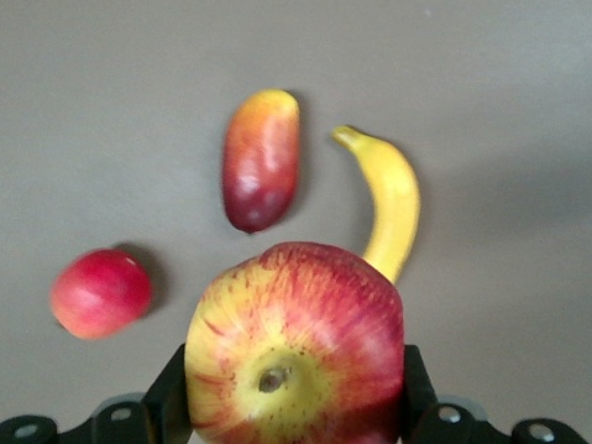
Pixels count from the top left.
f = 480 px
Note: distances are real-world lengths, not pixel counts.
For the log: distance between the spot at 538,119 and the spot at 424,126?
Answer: 0.098 m
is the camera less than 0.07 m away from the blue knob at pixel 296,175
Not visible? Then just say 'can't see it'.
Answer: can't see it
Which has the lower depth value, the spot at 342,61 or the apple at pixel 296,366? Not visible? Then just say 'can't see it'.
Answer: the apple at pixel 296,366
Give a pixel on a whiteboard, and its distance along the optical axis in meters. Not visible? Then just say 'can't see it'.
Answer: can't see it
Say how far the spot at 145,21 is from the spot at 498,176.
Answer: 0.345 m
